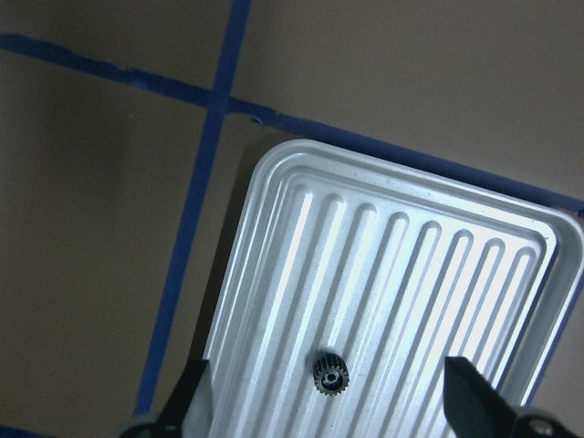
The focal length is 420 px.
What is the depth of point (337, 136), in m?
0.24
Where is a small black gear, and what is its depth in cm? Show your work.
Position in the image: (331, 373)
Opposite edges: (321, 357), (339, 393)
Span in the image = sqrt((339 - 321)**2 + (393 - 357)**2) = 40 px
Actual span ~ 2.3 cm
Depth = focal length * actual span / span in the image = 420 * 2.3 / 40 = 24.1 cm
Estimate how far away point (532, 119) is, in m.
0.24
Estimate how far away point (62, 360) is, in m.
0.26
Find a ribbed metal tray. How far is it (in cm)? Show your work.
Position in the image: (390, 266)
Opposite edges: (225, 278), (543, 366)
Span in the image = sqrt((543 - 225)**2 + (366 - 278)**2) = 330 px
Actual span ~ 20.3 cm
Depth = focal length * actual span / span in the image = 420 * 20.3 / 330 = 25.8 cm
